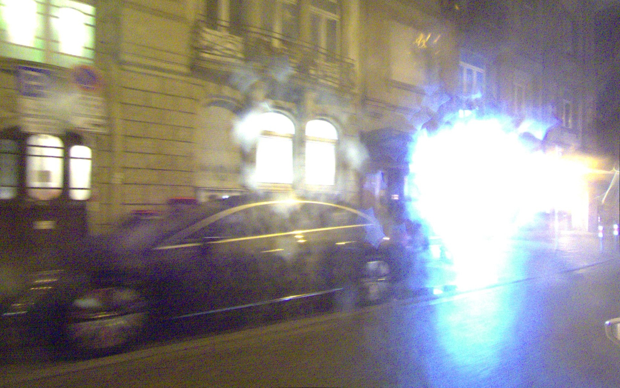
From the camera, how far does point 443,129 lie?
11346mm

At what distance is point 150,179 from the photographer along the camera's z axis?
21.9 feet

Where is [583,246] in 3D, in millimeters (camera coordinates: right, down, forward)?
(8349, 1470, 9766)

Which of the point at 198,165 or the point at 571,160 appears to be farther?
the point at 571,160

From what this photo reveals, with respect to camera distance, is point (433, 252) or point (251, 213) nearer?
point (251, 213)

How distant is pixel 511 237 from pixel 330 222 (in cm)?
1049

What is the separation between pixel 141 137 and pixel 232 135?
2.01 m

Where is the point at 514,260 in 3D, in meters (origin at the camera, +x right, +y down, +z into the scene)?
(4.96, 1.51, 7.82)

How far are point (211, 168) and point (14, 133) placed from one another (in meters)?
3.64

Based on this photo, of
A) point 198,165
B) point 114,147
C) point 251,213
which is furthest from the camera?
point 198,165

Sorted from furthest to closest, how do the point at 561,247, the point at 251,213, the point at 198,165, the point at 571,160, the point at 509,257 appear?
the point at 571,160, the point at 561,247, the point at 509,257, the point at 198,165, the point at 251,213

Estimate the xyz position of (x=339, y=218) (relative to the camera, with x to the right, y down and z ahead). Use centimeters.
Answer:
(38, 29, 436)

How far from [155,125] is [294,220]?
4438 millimetres

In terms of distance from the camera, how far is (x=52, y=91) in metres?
4.56

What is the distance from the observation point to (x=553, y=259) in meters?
7.99

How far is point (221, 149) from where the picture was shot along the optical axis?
7662 millimetres

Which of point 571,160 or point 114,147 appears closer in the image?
point 114,147

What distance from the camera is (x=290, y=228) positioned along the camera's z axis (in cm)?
397

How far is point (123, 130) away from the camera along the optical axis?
21.0 feet

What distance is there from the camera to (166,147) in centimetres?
682

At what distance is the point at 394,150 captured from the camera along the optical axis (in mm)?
9952

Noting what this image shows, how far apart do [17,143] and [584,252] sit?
1335 centimetres

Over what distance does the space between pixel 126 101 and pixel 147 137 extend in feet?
2.58
